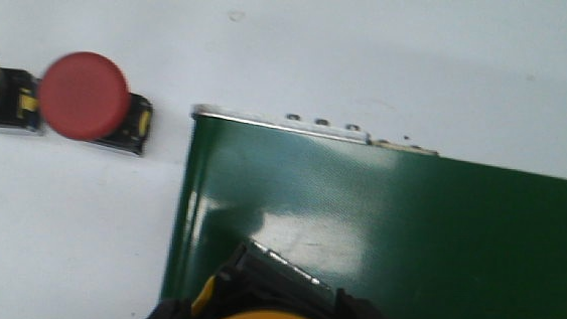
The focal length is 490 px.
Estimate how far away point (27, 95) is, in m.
0.252
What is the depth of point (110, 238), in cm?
28.4
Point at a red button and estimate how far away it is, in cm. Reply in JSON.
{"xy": [84, 95], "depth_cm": 21.5}
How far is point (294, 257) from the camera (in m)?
0.221
